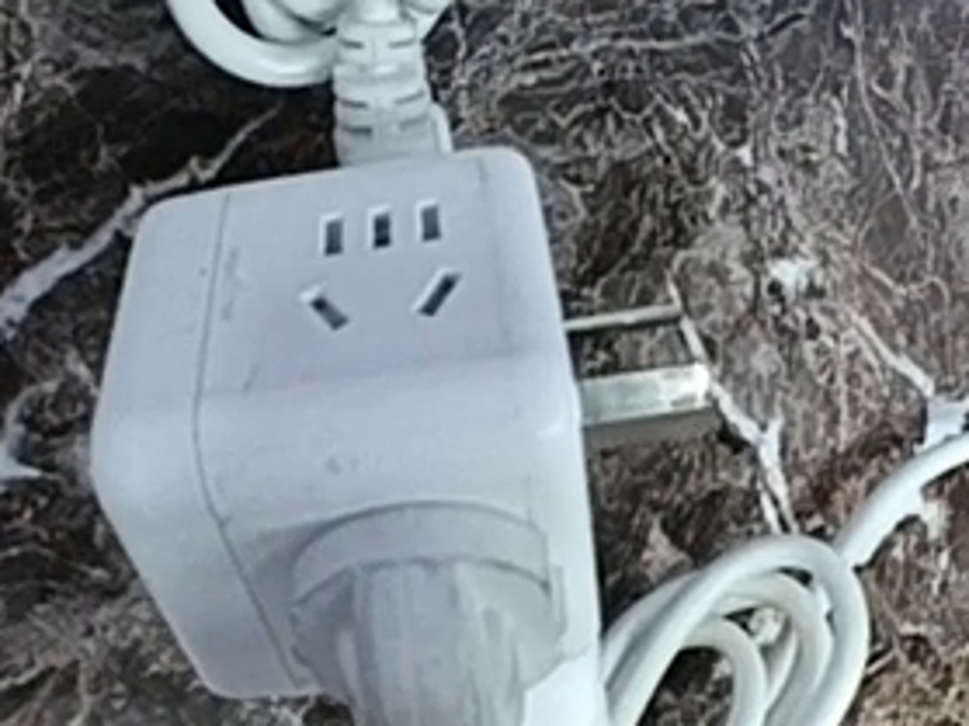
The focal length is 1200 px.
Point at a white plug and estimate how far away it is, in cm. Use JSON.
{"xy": [338, 470], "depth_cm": 12.8}
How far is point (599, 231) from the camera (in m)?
0.258
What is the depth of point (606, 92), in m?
0.267
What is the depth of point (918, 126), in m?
0.327
